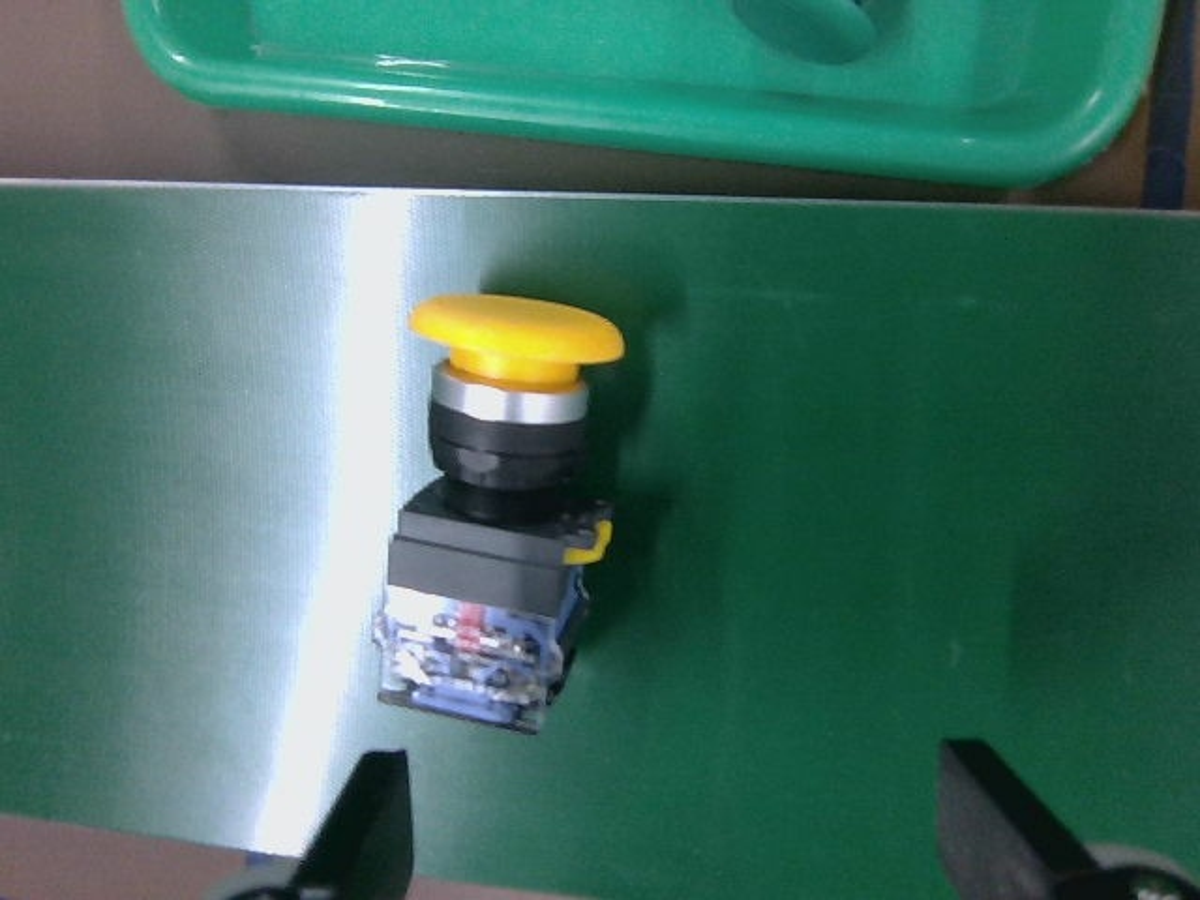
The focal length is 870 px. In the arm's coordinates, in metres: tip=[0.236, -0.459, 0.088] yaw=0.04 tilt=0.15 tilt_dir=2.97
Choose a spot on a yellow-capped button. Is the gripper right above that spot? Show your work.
Yellow-capped button: pixel (501, 338)
Where the gripper would land: (677, 710)
Error right in the picture ~ -0.025 m
Error up in the picture ~ 0.078 m
Picture right, in the arm's axes = (cos(yaw), sin(yaw)) = (cos(0.04), sin(0.04)) = (0.999, 0.040)
Picture up, in the arm's axes = (-sin(yaw), cos(yaw)) = (-0.040, 0.999)
Move = error right * picture right + error up * picture up = -0.025 * (0.999, 0.040) + 0.078 * (-0.040, 0.999) = (-0.028, 0.077) m
Goal = tip + move = (0.236, -0.459) + (-0.028, 0.077) = (0.208, -0.382) m
Distance to move = sqrt((-0.028)**2 + 0.077**2) = 0.082 m
Lined up (within 0.02 m)? 0.082 >= 0.02, so no
